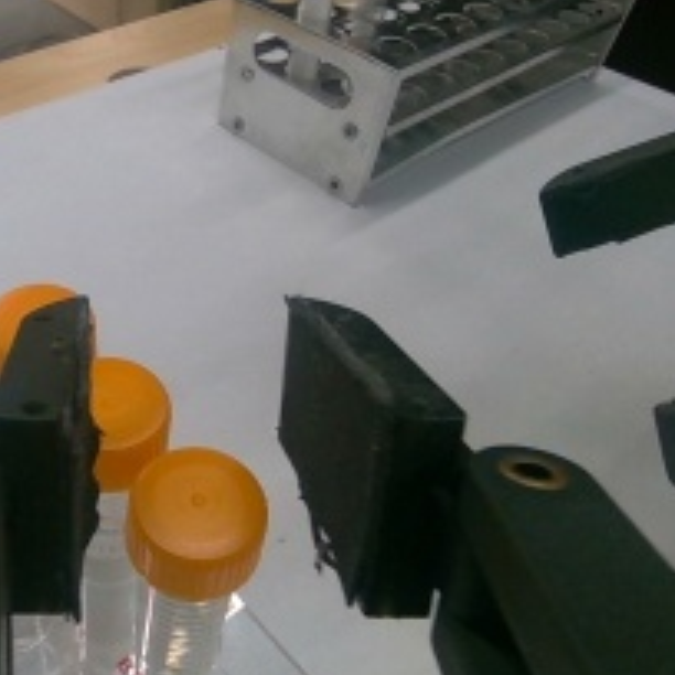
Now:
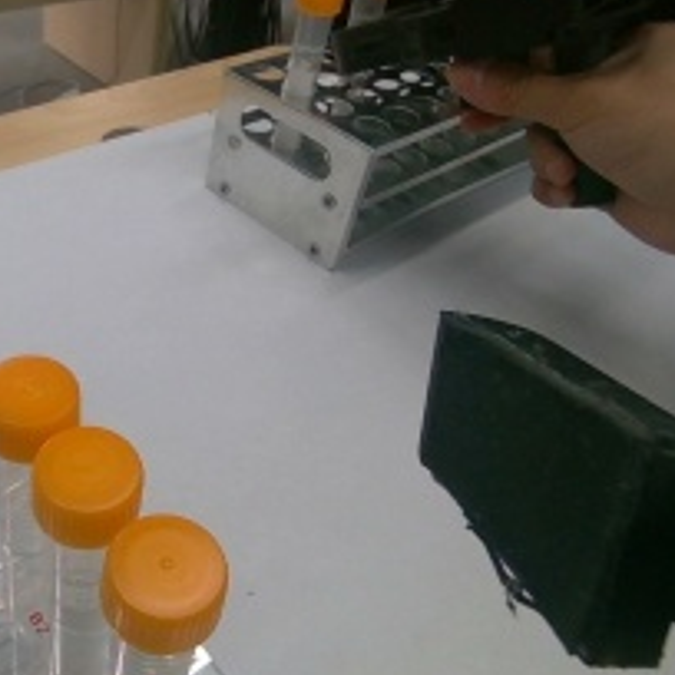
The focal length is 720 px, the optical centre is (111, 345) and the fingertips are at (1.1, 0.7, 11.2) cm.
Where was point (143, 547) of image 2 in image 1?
[172, 483]
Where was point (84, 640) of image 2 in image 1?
[109, 591]
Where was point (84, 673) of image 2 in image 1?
[110, 626]
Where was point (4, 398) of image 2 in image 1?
[9, 327]
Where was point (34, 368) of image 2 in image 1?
[42, 296]
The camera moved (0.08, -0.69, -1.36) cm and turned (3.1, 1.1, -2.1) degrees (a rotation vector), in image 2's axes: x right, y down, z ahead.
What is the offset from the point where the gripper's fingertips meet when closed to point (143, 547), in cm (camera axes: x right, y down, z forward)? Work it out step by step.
Match in image 1: (172, 483)
Lens distortion: small, but the parallax is too slight for a reliable depth
Depth by eye ≈ 12.0 cm
Right of the camera = (x − centre x) × depth / focal length = (143 − 111) × 12.0 / 720 = 0.5 cm
Down from the camera = (y − centre y) × depth / focal length = (547 − 345) × 12.0 / 720 = 3.4 cm
From the fingertips = (right, down, depth) − fingertips = (0.5, 3.4, 12.0) − (1.1, 0.7, 11.2) = (-0.6, 2.7, 0.8) cm
Is that point where the fingertips would close? no
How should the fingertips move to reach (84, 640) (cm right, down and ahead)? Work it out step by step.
Match in image 1: (109, 591)
Lens distortion: small
Without the rotation = (109, 591) rotated by (-3.1, -1.1, 2.1) degrees = (85, 635)
Parallax in y = 635 − 640 = -5 px, too small to triangulate
Depth by eye ≈ 15.9 cm
Right of the camera = (x − centre x) × depth / focal length = (84 − 111) × 15.9 / 720 = -0.6 cm
Down from the camera = (y − centre y) × depth / focal length = (640 − 345) × 15.9 / 720 = 6.5 cm
From the fingertips = (right, down, depth) − fingertips = (-0.6, 6.5, 15.9) − (1.1, 0.7, 11.2) = (-1.7, 5.8, 4.7) cm
Is that point where the fingertips would close? no
